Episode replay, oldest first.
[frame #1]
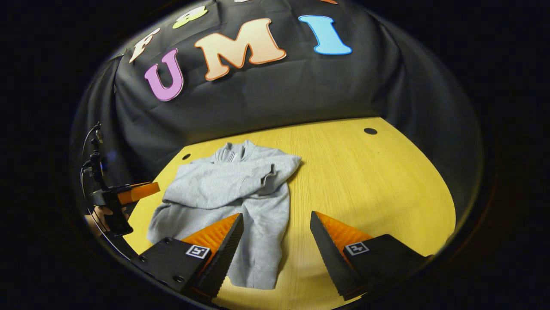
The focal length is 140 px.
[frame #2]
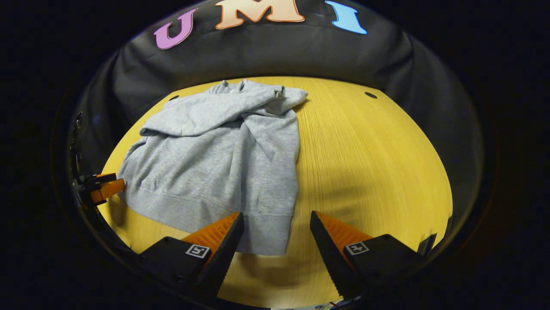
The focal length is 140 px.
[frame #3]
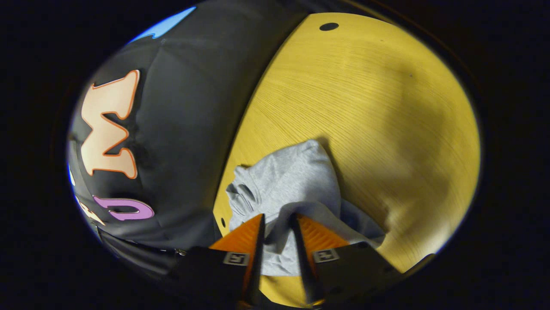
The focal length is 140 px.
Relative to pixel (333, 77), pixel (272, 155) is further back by 3 in.
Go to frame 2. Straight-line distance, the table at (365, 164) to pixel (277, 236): 7 in.
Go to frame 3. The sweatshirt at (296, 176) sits 7 in from the camera.
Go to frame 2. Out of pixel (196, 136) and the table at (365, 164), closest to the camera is the table at (365, 164).
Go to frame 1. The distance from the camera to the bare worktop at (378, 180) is 10 in.
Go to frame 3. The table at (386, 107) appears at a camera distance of 5 in.
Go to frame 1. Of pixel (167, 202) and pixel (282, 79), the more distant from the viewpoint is pixel (282, 79).
